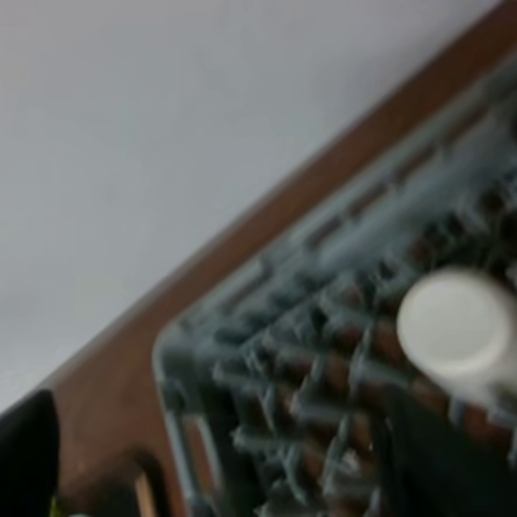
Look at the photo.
how far in front of the tool tip is the white cup near (476, 338), along the approach
Answer in a sentence. The approach-axis offset between the TCP and the white cup near (476, 338) is 0.131 m.
Checking alignment with the white cup near (476, 338): does the arm go left or right? Answer in a sentence. To line up with the white cup near (476, 338), the gripper must shift right.
